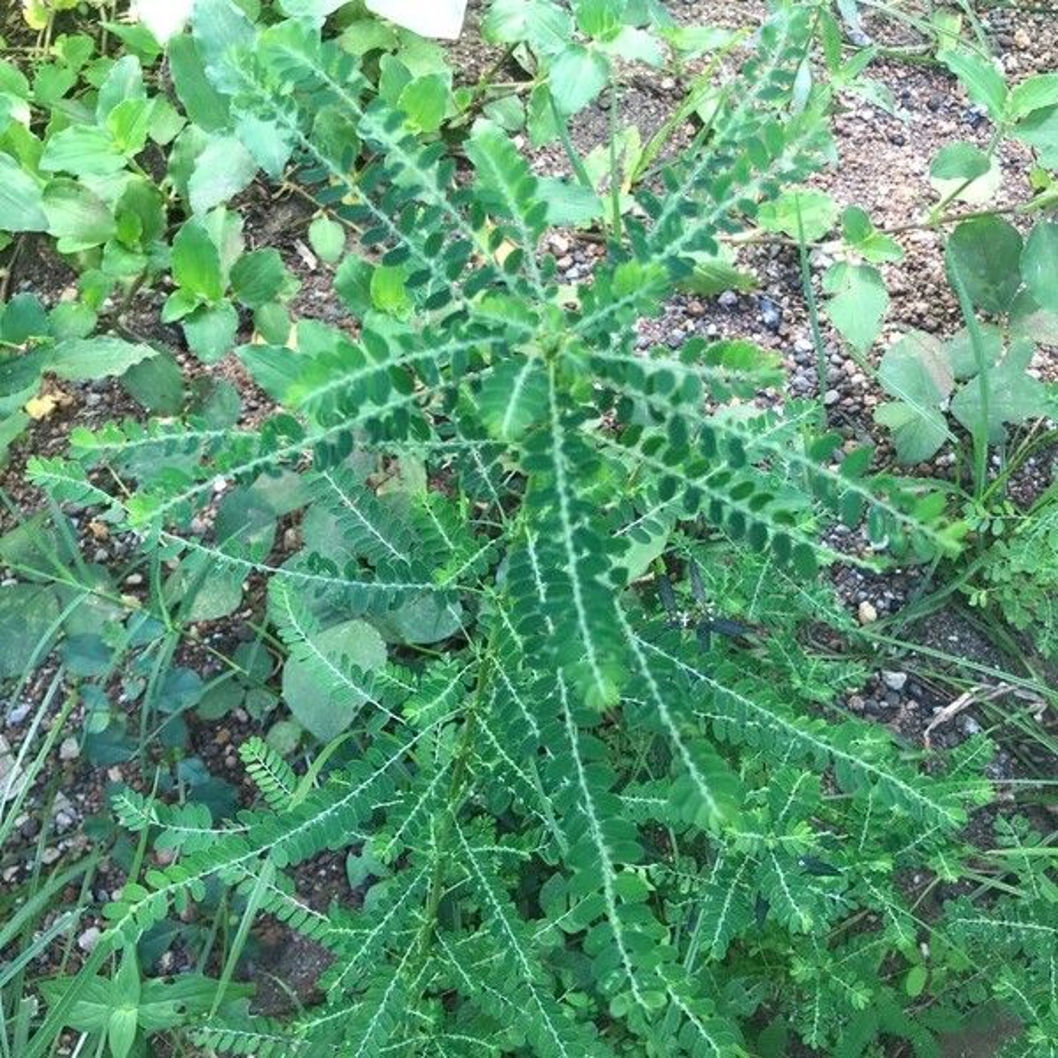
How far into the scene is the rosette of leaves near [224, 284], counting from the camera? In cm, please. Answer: 70.9 cm
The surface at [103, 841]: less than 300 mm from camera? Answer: No
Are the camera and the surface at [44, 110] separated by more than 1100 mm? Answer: No
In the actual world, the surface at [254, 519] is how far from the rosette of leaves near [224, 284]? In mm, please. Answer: 96 mm
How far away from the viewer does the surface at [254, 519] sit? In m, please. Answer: 0.677 m
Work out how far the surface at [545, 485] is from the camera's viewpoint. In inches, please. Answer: 18.7 in
